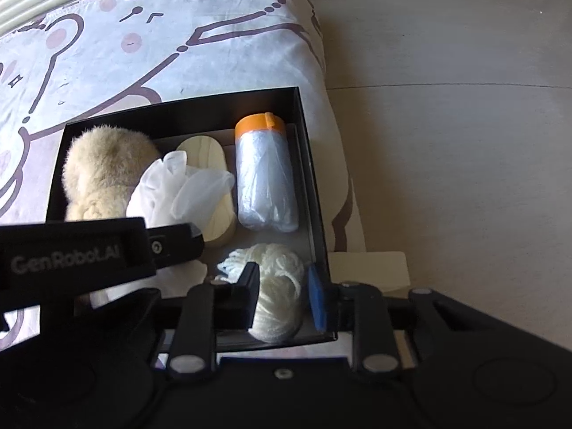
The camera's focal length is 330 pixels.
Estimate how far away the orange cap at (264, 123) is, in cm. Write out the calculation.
Actual span ≈ 3.9 cm
Endpoints: (235, 127), (283, 122)
Span in pixels = √((283 − 235)² + (127 − 122)²) = 48 px
Distance from the camera = focal length × actual span / span in pixels = 330 × 3.9 / 48 = 26.8 cm
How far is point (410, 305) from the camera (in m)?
0.083
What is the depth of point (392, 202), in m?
0.456
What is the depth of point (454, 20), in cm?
63.2
